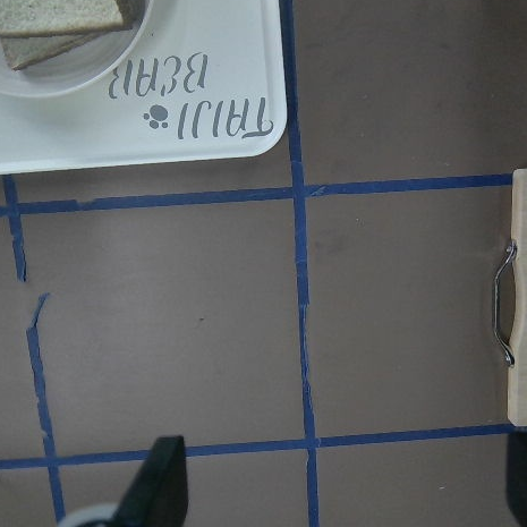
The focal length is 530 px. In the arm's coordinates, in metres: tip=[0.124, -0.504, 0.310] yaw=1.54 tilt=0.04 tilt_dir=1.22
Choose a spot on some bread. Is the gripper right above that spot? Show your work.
Bread: at (47, 5)
Where the gripper would land: (303, 276)
Offset right in the picture ≈ -0.188 m
Offset up in the picture ≈ 0.217 m
Picture right, in the arm's axes = (cos(yaw), sin(yaw)) = (cos(1.54), sin(1.54)) = (0.031, 1.000)
Picture up, in the arm's axes = (-sin(yaw), cos(yaw)) = (-1.000, 0.031)
Move = offset right × picture right + offset up × picture up = -0.188 × (0.031, 1.000) + 0.217 × (-1.000, 0.031) = (-0.223, -0.181) m
Target = tip + move = (0.124, -0.504) + (-0.223, -0.181) = (-0.099, -0.685) m
Length of the move = √((-0.223)² + (-0.181)²) = 0.287 m
Lined up (within 0.02 m)? 0.287 ≥ 0.02, so no
